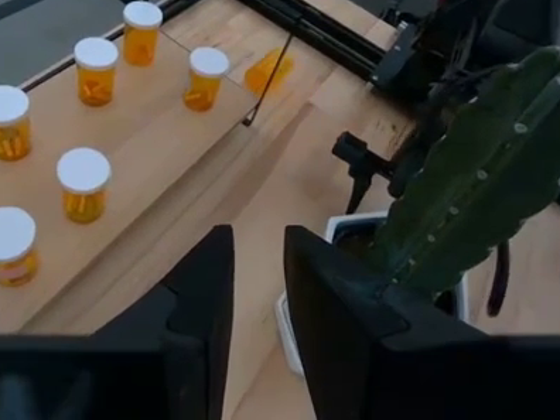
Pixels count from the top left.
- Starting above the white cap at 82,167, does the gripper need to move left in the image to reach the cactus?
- no
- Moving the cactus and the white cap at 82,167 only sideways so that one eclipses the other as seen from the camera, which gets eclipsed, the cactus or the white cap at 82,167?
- the white cap
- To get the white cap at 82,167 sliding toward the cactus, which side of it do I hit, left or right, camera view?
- left
